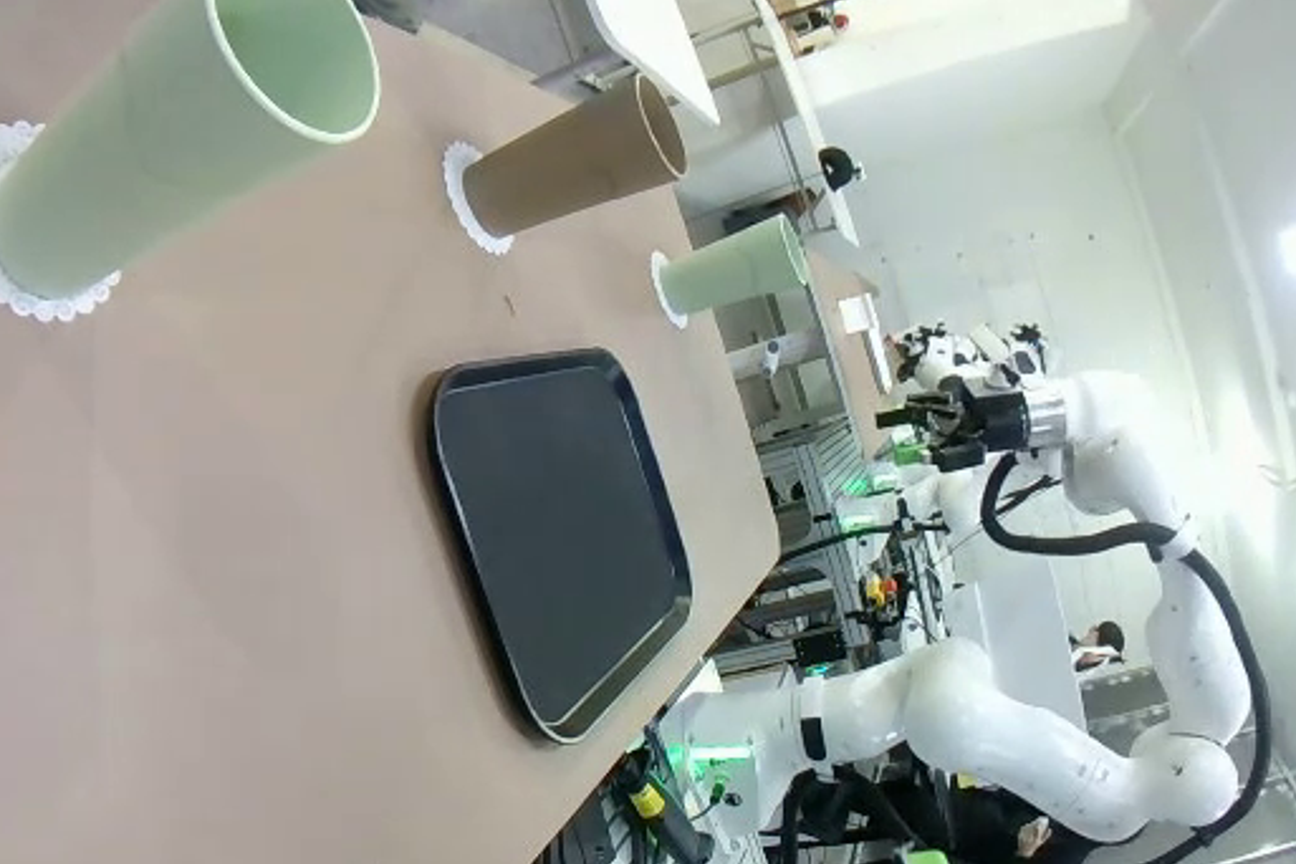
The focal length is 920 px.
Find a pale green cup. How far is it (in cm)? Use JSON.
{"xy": [756, 264], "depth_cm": 100.0}
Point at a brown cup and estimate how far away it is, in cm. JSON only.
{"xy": [617, 145], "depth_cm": 59.6}
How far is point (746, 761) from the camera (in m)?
1.111
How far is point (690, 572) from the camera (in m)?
0.911
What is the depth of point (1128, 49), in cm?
347.7
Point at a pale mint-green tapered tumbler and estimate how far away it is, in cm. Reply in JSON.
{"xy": [173, 120], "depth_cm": 23.3}
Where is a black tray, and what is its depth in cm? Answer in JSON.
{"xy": [554, 493], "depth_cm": 67.9}
